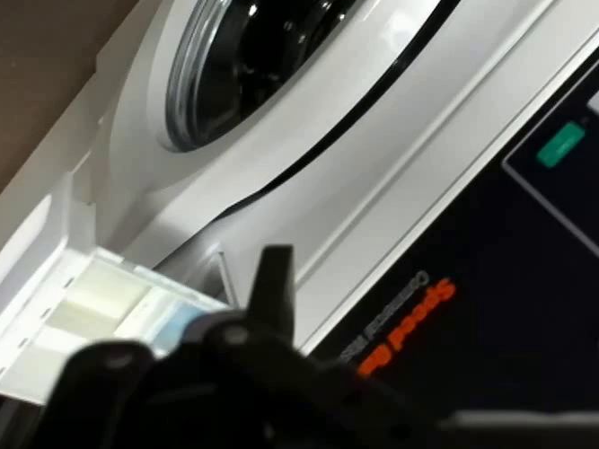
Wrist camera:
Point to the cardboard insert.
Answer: I don't see the cardboard insert anywhere in the frame.
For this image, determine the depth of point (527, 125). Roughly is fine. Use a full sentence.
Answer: From the viewpoint of this photo, point (527, 125) is 33 cm away.
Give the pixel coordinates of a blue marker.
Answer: I can't tell, because I don't see any blue marker.
